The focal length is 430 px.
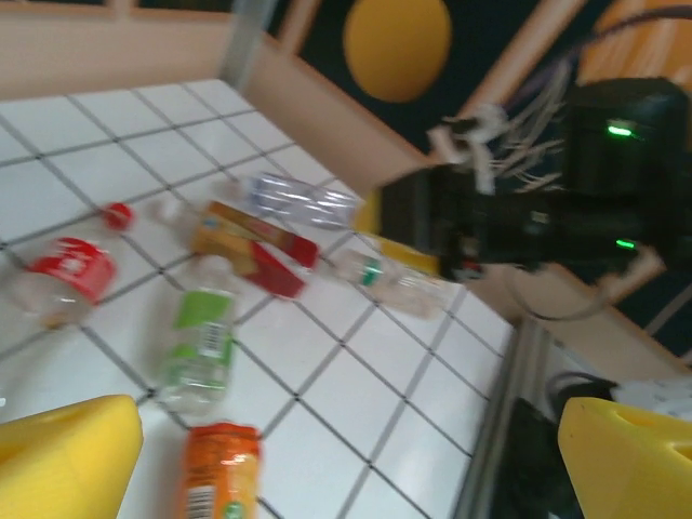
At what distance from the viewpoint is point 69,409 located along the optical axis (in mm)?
84

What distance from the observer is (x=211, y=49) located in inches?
30.07

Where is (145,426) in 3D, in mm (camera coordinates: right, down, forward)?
(-166, 138, 355)

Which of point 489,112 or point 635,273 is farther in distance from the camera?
point 635,273

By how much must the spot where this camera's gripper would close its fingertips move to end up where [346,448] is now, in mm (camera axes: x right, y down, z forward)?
(1, 154, 338)

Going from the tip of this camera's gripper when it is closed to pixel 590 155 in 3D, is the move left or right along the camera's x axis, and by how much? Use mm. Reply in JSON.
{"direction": "right", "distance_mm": 154}

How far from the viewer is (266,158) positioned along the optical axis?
705 mm

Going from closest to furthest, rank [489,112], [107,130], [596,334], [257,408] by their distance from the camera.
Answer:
[489,112], [257,408], [107,130], [596,334]

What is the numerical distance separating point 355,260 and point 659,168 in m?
0.363

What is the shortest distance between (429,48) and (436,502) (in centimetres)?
63.3

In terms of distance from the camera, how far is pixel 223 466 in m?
0.306

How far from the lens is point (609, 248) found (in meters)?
0.295

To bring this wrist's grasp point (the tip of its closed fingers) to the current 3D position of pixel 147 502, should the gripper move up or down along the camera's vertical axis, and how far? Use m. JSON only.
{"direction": "down", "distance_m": 0.148}

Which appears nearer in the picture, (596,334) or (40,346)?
(40,346)

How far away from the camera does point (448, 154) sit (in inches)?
13.71

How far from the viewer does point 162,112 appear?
65.0cm

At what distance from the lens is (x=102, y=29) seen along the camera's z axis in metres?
0.568

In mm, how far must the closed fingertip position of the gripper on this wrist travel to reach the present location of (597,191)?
259

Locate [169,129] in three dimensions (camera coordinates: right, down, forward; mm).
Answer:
(-259, -197, 632)

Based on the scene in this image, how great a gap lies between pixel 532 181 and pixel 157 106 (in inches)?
23.67

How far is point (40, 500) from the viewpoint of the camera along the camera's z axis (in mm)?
65

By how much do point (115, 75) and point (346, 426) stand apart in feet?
1.952

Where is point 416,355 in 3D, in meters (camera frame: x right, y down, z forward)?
(0.097, 0.124, 0.570)

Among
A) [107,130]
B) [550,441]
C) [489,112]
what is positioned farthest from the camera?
[107,130]

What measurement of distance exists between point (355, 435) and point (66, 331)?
0.292 meters

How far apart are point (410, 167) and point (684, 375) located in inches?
22.53

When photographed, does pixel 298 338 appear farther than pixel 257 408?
Yes
